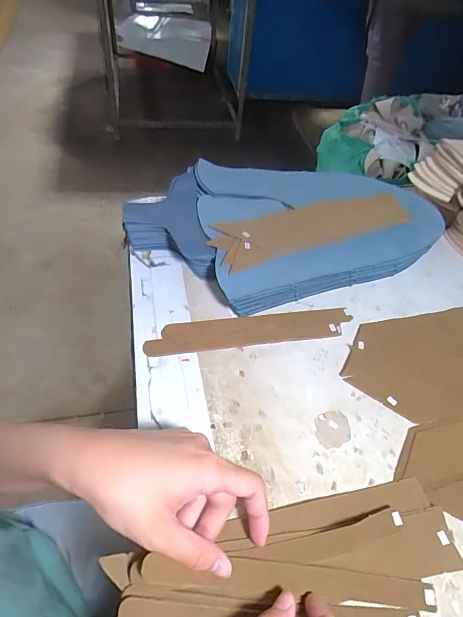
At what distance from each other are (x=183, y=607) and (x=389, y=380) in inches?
9.84

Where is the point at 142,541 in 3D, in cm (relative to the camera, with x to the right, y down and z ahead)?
(-5.1, 13.3, 22.3)

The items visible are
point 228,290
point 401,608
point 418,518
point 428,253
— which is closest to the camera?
point 401,608

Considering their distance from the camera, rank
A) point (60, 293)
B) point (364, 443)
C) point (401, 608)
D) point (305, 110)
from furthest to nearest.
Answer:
point (305, 110)
point (60, 293)
point (364, 443)
point (401, 608)

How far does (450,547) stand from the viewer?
0.918 ft

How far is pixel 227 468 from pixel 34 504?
0.342 meters

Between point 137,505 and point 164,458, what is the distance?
0.096ft

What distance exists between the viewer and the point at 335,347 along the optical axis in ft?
1.282

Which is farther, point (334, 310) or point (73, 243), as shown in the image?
point (73, 243)

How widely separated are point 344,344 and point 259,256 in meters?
0.126

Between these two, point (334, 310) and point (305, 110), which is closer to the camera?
point (334, 310)

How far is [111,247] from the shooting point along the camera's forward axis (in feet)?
5.514

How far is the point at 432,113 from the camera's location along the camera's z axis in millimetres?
1268

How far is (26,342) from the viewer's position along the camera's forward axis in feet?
4.283

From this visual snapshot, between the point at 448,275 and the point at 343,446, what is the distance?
27.6 cm

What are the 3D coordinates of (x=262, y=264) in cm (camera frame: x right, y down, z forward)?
(3.3, -4.6, 40.7)

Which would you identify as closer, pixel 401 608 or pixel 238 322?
pixel 401 608

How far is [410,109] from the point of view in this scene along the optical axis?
118.8 cm

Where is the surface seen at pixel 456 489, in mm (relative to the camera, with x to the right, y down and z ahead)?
(179, 144, 310)

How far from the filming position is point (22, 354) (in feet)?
4.188

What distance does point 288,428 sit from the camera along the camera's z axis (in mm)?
332

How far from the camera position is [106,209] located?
183.8 centimetres

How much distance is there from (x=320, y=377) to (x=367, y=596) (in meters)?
0.166
